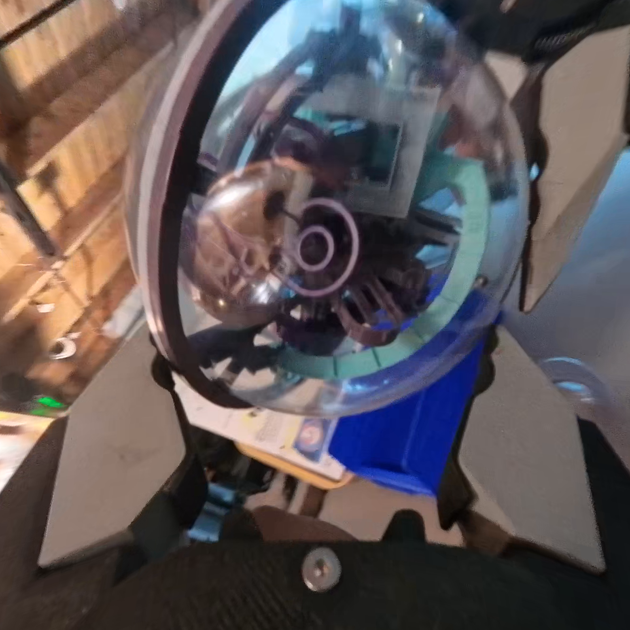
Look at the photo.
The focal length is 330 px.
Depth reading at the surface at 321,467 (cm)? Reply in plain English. I'd say 54.2 centimeters.
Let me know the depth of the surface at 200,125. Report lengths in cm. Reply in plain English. The camera is 8.1 centimeters from the surface at 200,125.
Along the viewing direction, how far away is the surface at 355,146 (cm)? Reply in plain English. 9.9 centimeters from the camera.
